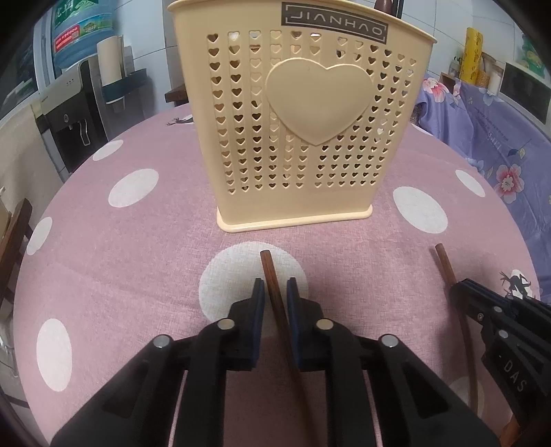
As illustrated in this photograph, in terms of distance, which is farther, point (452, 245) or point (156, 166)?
point (156, 166)

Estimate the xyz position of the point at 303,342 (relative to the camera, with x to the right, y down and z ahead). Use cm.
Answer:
(1.0, 4.1, 7.0)

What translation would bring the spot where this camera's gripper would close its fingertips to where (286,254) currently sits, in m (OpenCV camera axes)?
(0.007, -0.018, 0.017)

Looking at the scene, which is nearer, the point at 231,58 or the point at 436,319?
the point at 231,58

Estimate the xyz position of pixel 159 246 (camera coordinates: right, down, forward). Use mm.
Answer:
(-93, 13, 150)

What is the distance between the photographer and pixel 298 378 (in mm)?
95

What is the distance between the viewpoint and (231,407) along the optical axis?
0.083 meters

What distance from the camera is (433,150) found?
28.6cm

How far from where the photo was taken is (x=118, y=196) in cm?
19.1

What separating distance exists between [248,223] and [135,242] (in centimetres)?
10.1

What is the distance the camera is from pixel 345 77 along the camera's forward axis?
79mm

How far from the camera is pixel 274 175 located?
129 mm

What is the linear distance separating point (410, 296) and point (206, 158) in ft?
0.536

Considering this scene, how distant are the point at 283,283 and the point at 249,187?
0.213ft

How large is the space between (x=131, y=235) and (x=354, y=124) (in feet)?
0.629

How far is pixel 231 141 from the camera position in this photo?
0.104 meters

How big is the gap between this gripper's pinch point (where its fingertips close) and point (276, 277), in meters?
0.006

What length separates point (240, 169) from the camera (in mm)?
120

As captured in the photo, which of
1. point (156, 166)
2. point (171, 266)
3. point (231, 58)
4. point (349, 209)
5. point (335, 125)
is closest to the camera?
point (231, 58)

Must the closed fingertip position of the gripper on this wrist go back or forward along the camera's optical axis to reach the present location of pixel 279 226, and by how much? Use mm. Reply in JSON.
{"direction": "forward", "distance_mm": 30}

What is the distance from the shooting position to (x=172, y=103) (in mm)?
644

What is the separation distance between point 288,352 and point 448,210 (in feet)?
0.752

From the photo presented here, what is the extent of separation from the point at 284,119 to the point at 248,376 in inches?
5.44

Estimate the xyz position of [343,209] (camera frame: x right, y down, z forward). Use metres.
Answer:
(0.055, -0.017, 0.163)

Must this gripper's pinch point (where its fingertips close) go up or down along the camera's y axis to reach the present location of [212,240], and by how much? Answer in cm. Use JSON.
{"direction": "up", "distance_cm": 2.7}

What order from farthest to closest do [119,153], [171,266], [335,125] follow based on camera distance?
[119,153] → [171,266] → [335,125]

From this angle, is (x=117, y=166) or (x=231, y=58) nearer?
(x=231, y=58)
